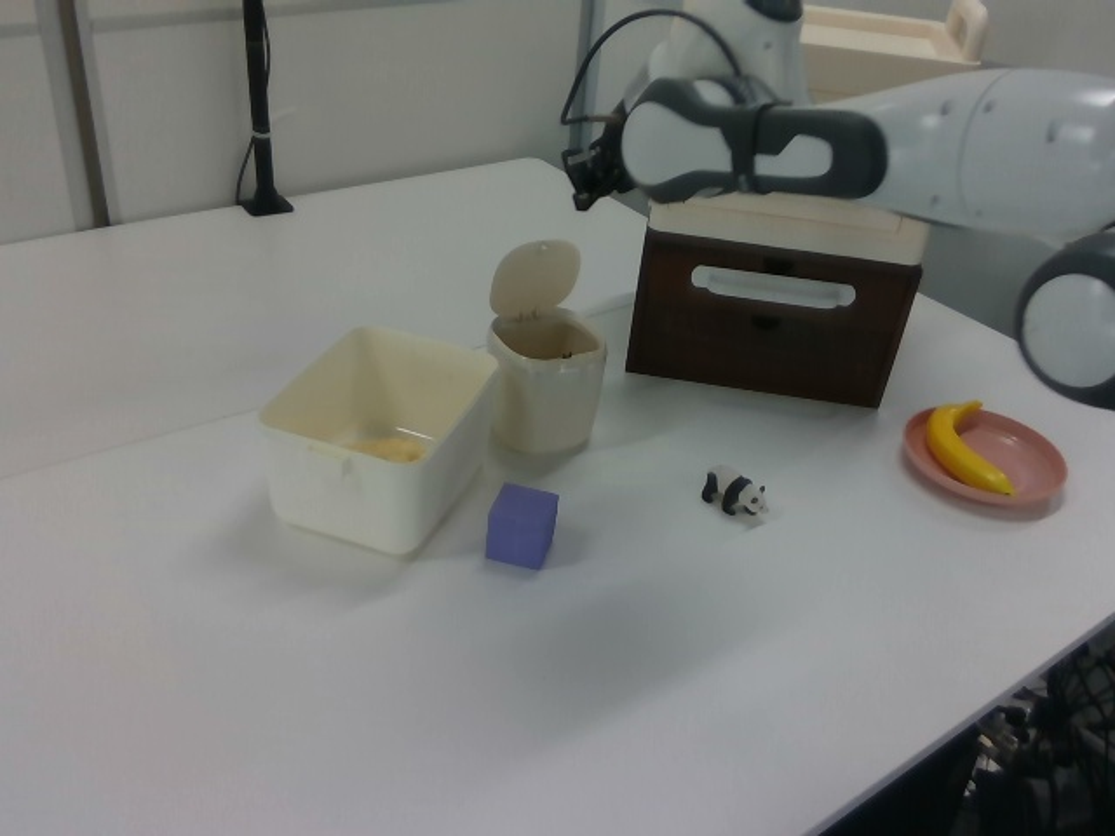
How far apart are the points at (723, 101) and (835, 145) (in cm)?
14.7
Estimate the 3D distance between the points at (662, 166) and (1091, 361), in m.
0.382
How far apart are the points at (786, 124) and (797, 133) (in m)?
0.012
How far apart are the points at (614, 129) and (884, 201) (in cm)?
36.8
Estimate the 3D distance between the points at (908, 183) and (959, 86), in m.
0.071
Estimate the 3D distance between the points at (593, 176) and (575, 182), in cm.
4.3
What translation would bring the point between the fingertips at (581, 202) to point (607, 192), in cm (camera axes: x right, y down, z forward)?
2.8, -0.4, -3.8
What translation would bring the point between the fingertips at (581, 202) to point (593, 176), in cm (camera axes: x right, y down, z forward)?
1.2, -1.9, -4.5
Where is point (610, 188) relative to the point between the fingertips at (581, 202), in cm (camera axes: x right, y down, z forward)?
3.1, -0.6, -4.4
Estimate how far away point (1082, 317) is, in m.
0.601
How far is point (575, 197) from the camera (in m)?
1.183
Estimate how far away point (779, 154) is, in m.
0.784
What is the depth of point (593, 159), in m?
1.087
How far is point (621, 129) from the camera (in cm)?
104.6
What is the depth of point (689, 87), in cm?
86.5
